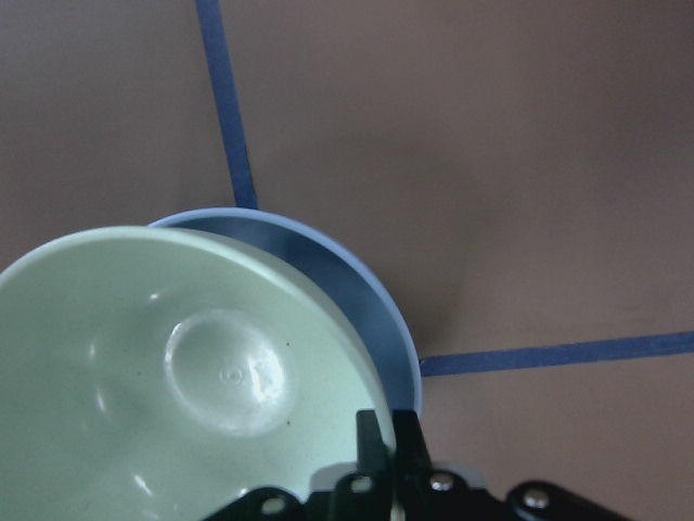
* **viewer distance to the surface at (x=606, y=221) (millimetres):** 209
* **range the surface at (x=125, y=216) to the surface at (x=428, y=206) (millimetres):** 141
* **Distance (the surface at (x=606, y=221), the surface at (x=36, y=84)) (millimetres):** 258
